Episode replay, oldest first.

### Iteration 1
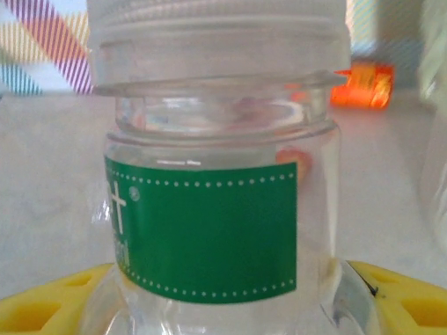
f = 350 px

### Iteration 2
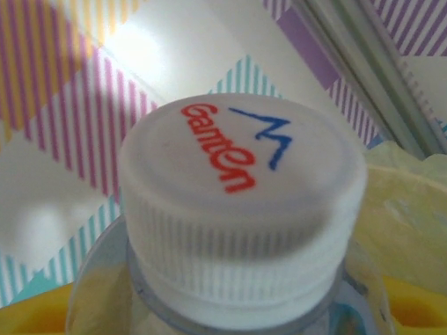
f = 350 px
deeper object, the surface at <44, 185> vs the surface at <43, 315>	The surface at <44, 185>.
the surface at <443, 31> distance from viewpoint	0.25 metres.
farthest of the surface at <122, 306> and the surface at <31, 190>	The surface at <31, 190>.
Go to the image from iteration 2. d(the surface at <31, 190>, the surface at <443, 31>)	0.34 metres.
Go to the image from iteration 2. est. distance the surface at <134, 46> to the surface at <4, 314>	0.24 metres.
